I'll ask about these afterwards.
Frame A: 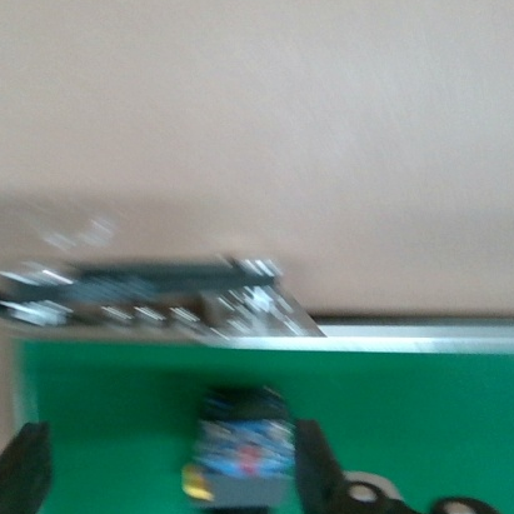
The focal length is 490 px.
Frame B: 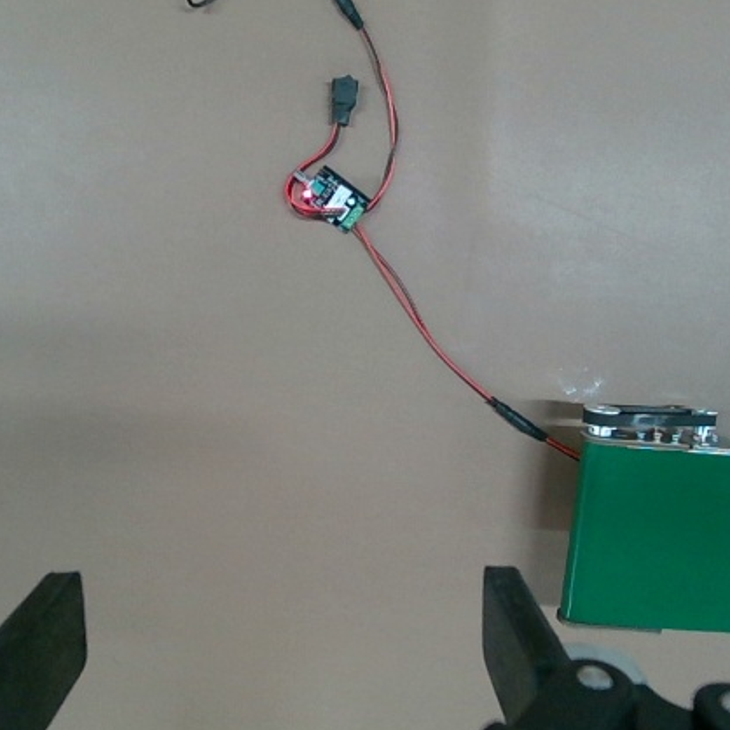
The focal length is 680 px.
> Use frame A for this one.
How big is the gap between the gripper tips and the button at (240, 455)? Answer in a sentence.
The gap from the gripper tips to the button at (240, 455) is around 1.6 inches.
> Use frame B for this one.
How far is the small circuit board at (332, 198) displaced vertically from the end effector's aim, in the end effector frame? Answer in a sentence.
From the hand camera's perspective, the small circuit board at (332, 198) is offset from the gripper centerline by 5.3 inches up.
